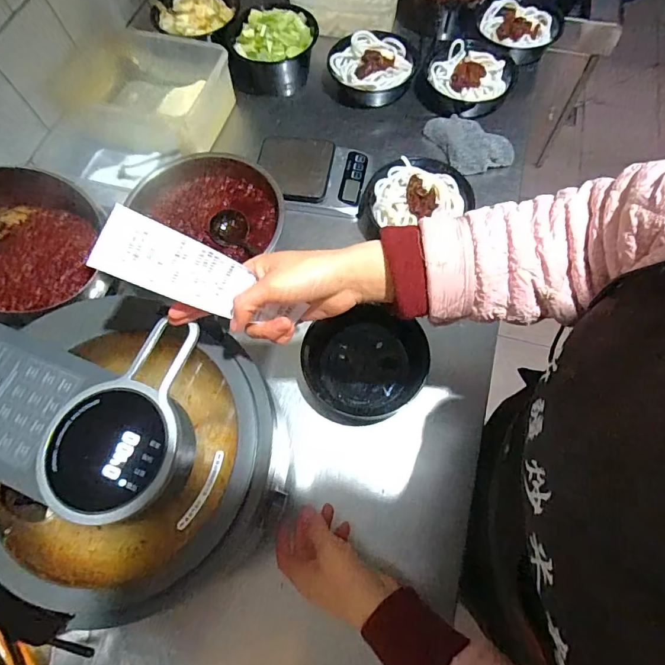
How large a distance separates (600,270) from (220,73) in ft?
2.431

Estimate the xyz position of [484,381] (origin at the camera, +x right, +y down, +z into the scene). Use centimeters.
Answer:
(26.9, 8.3, 78.0)

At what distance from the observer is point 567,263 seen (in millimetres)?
358

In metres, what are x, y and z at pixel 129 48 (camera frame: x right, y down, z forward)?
(-0.394, -0.558, 0.846)

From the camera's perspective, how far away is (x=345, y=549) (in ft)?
1.424

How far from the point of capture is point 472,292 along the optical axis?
1.238 feet

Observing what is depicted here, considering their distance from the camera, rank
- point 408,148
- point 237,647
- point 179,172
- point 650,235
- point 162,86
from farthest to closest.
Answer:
point 162,86 → point 408,148 → point 179,172 → point 237,647 → point 650,235

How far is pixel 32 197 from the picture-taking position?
65.1 centimetres

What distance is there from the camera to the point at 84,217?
0.675m

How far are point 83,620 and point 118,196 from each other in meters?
0.573

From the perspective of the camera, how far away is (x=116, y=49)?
845 mm

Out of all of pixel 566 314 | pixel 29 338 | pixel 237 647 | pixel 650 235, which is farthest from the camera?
pixel 237 647

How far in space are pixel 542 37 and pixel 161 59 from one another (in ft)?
2.526

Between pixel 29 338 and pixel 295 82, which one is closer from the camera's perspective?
pixel 29 338

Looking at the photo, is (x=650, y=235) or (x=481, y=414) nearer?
(x=650, y=235)

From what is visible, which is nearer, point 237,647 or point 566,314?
point 566,314

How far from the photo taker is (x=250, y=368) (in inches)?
19.23

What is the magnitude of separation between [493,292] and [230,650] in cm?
49.7

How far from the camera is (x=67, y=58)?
782mm

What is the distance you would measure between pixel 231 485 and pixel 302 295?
206 mm

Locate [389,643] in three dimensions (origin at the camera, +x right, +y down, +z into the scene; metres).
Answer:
(0.050, 0.266, 0.397)

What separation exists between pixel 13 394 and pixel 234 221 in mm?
382

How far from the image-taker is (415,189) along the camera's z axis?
2.268 feet
